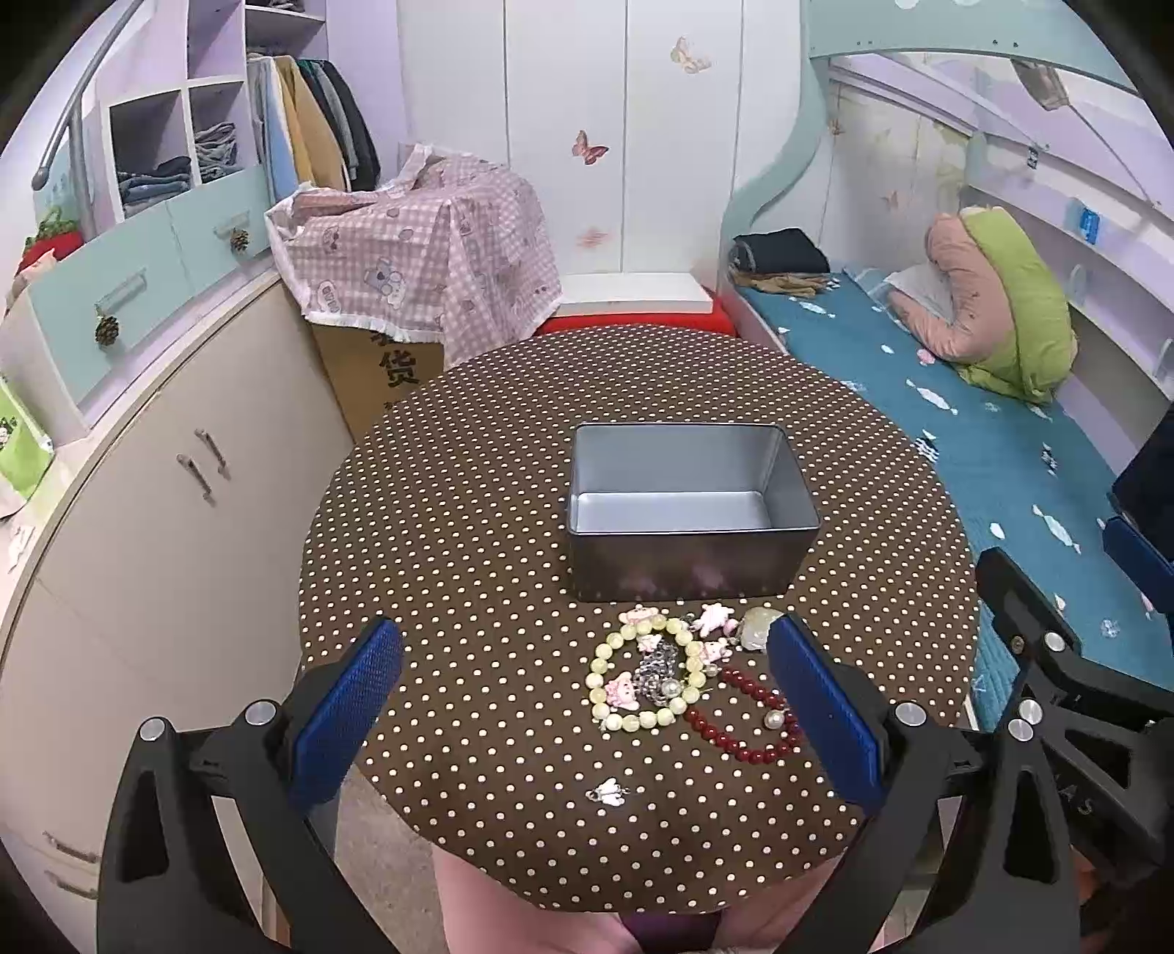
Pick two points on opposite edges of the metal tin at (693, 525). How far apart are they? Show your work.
Real span ~ 11.7 cm
Edges: (693, 423), (693, 599)
Apparent span = 599 - 423 = 176 px
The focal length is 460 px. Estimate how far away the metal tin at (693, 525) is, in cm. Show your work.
Distance = focal length * real span / apparent span = 460 * 11.7 / 176 = 30.6 cm
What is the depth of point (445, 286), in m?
0.85
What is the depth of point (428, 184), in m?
1.15
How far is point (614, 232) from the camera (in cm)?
148.1
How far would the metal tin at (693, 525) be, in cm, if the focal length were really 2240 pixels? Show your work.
Distance = focal length * real span / apparent span = 2240 * 11.7 / 176 = 148.9 cm
